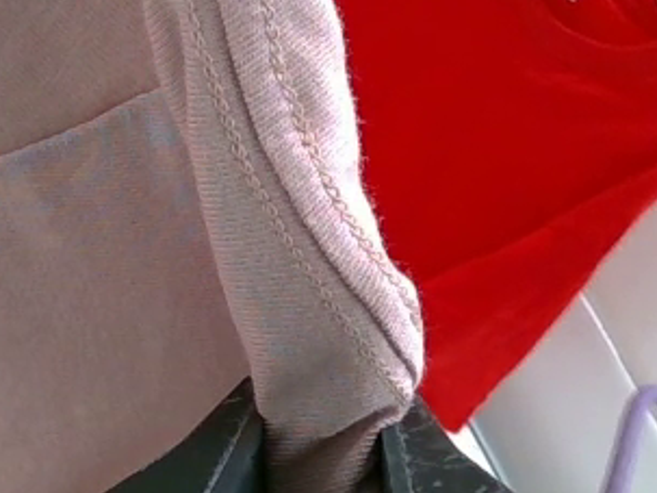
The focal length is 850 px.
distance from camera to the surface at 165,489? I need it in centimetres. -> Roughly 9.2 cm from the viewpoint.
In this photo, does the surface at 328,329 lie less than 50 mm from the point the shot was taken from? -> No
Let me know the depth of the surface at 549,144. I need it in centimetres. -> Roughly 60.3 cm from the viewpoint.
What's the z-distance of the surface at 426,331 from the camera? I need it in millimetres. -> Somewhere near 650 mm.
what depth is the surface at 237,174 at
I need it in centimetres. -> It's about 11.1 cm away.
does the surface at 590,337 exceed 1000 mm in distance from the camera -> No
